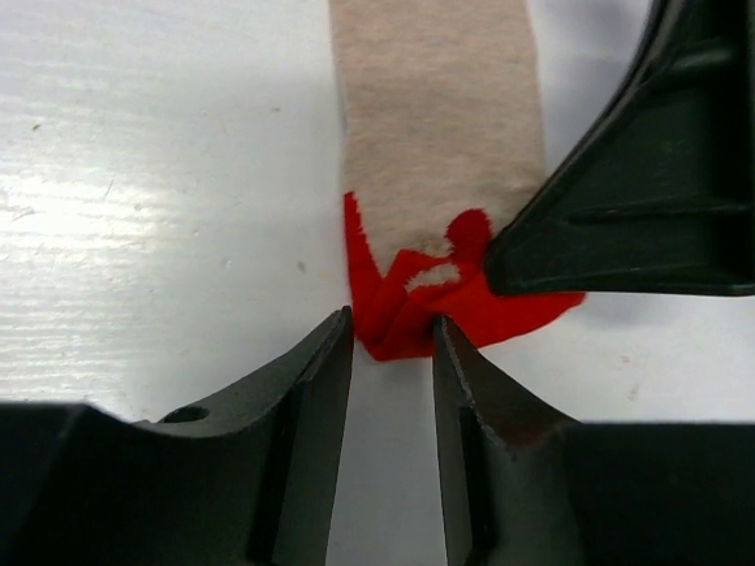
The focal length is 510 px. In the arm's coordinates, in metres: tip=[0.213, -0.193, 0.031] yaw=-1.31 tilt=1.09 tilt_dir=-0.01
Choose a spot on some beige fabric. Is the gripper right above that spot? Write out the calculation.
Beige fabric: at (435, 44)
Going straight down, the gripper lands at: (368, 324)
Error right in the image ≈ 0.023 m
Error up in the image ≈ 0.103 m
Image right, in the arm's axes = (cos(yaw), sin(yaw)) = (cos(-1.31), sin(-1.31)) = (0.258, -0.966)
Image up, in the arm's axes = (-sin(yaw), cos(yaw)) = (0.966, 0.258)
Move = error right × image right + error up × image up = 0.023 × (0.258, -0.966) + 0.103 × (0.966, 0.258) = (0.105, 0.004) m
New position = tip + move = (0.213, -0.193) + (0.105, 0.004) = (0.318, -0.189) m
Distance to move = √(0.105² + 0.004²) = 0.105 m
Lined up (within 0.02 m)? 0.105 ≥ 0.02, so no
